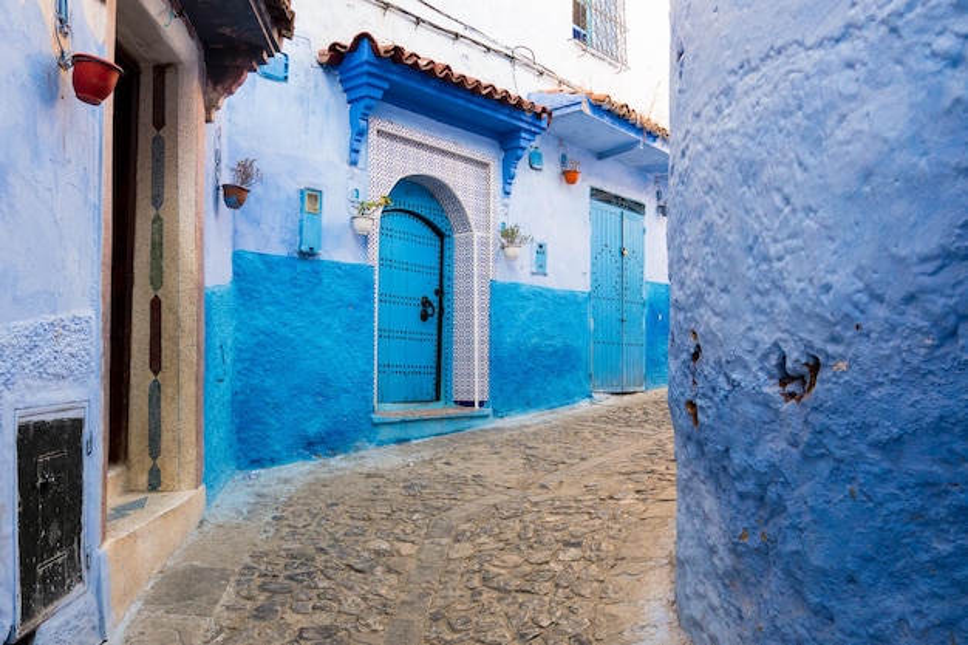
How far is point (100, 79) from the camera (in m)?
2.490
